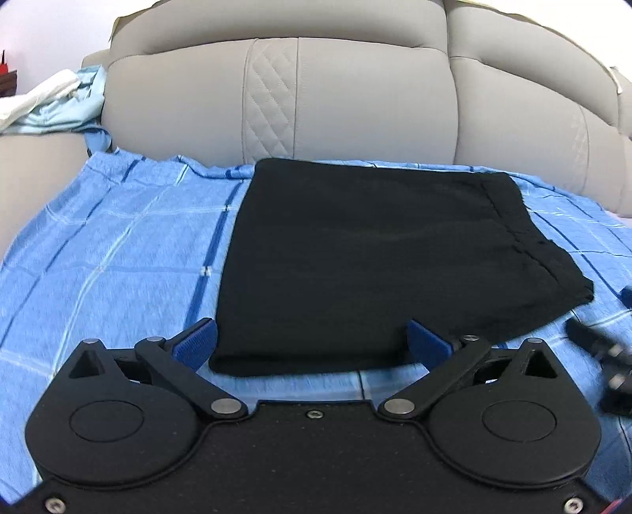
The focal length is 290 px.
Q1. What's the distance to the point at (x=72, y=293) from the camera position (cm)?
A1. 18.7 cm

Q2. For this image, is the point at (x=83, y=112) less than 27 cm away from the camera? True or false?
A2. False

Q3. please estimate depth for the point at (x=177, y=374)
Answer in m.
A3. 0.071 m

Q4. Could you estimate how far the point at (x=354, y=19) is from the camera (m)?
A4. 0.403 m

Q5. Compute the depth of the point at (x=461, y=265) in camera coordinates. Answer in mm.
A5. 211 mm

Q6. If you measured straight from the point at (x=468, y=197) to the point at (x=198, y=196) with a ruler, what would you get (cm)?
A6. 32.0 cm

